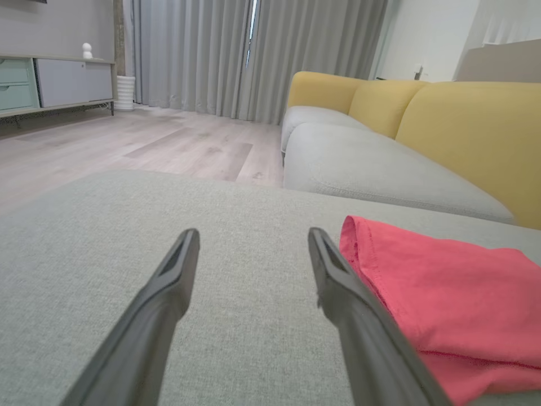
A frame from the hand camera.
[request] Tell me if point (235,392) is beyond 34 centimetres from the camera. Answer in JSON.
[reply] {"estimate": false}
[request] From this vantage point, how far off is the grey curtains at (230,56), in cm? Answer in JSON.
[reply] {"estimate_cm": 343.5}
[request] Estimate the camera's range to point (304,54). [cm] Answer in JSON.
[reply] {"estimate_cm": 338.0}
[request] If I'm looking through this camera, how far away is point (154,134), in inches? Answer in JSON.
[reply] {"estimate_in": 88.7}
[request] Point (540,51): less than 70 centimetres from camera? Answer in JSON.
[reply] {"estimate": false}
